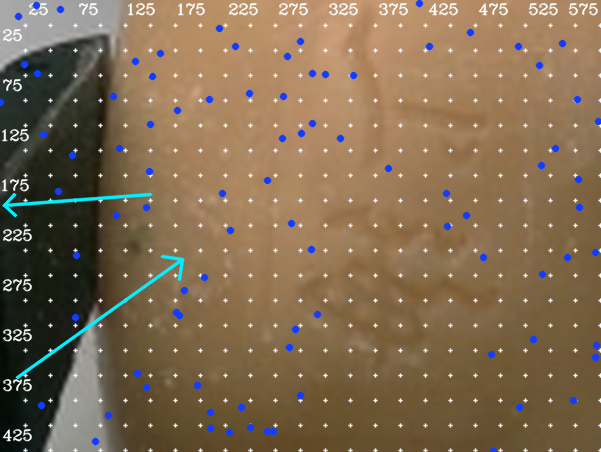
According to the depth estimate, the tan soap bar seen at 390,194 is 83 millimetres from the camera.
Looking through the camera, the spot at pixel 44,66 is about 97 millimetres away.
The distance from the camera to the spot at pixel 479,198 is 84 millimetres.
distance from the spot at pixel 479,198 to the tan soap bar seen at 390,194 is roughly 8 millimetres
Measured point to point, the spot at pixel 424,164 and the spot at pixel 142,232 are 28 millimetres apart.
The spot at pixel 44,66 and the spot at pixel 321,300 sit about 40 millimetres from each other.
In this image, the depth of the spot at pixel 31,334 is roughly 82 millimetres.
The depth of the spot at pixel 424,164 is 83 millimetres.
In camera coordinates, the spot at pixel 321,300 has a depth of 84 millimetres.
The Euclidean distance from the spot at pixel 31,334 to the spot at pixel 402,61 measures 41 millimetres.
